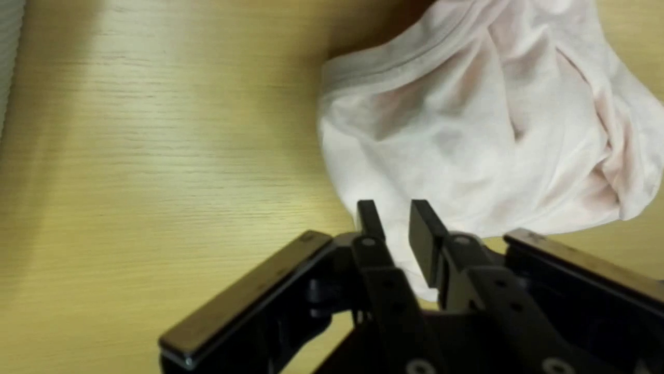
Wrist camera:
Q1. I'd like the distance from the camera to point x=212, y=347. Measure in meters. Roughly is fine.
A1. 0.08

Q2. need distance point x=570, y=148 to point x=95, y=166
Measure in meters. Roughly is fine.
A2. 0.32

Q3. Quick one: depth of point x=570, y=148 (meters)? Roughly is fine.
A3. 0.24

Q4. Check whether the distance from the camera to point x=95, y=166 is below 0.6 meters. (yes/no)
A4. yes

